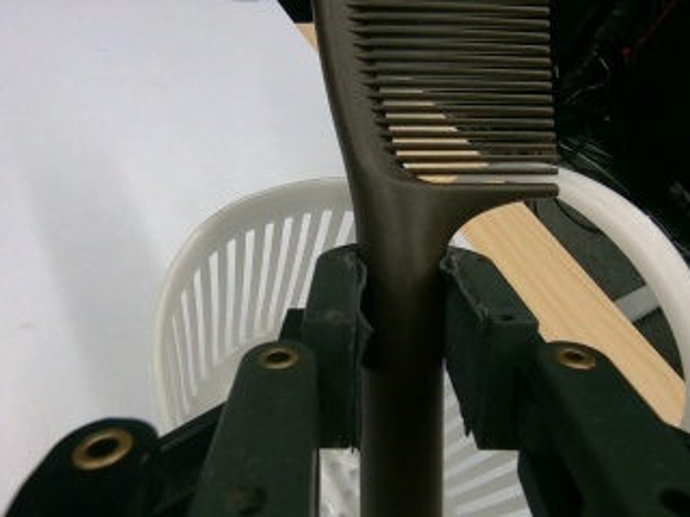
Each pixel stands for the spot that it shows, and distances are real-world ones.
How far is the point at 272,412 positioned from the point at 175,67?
0.31 m

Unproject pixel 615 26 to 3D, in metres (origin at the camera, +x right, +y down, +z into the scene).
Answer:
(0.863, -0.739, 1.452)

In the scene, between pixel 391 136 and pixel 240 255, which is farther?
pixel 240 255

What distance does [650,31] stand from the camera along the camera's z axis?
54.45 inches

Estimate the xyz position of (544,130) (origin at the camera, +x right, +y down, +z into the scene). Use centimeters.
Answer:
(4.2, -2.7, 9.7)

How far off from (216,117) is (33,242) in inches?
5.13

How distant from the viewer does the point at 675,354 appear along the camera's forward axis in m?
1.19

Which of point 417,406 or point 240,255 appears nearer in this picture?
point 417,406

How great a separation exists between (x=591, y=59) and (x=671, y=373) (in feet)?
5.13

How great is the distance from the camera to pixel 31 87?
0.27 metres

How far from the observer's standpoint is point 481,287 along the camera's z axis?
8.2 cm

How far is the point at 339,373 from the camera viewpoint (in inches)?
2.90

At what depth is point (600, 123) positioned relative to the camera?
5.198 feet

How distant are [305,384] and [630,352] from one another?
0.982 feet

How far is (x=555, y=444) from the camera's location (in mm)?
63

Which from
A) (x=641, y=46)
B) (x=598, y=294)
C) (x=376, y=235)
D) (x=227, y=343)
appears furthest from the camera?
(x=641, y=46)

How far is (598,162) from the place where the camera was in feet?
5.17

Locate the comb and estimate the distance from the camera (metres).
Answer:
(412,194), 0.091 metres
